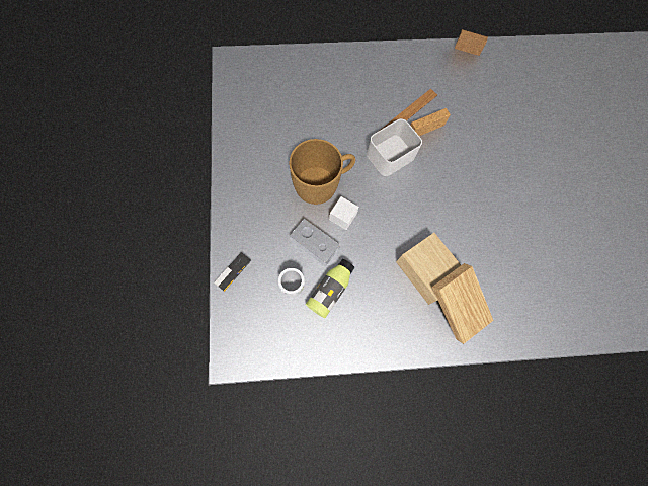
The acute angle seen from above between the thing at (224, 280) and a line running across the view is 52°.
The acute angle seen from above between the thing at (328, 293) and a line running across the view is 55°.
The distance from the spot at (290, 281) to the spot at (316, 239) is 9.4cm.
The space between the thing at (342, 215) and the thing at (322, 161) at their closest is 1.6cm.
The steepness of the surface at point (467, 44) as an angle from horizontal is 90°.
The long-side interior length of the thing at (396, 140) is 8.4cm.
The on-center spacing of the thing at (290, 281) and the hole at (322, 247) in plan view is 8.9cm.
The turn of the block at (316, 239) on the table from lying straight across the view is 37°.
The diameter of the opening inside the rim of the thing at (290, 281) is 3.6cm.
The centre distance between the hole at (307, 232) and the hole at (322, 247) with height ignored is 4.2cm.
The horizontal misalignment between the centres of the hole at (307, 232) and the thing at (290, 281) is 10.3cm.
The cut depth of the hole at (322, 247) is 0.8cm.
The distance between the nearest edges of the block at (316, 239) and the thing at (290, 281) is 4.7cm.
